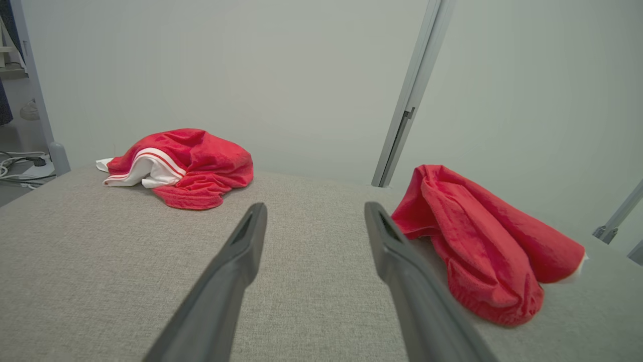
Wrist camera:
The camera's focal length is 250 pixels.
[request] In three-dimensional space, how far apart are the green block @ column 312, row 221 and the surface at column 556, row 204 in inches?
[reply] This photo doesn't show any green block.
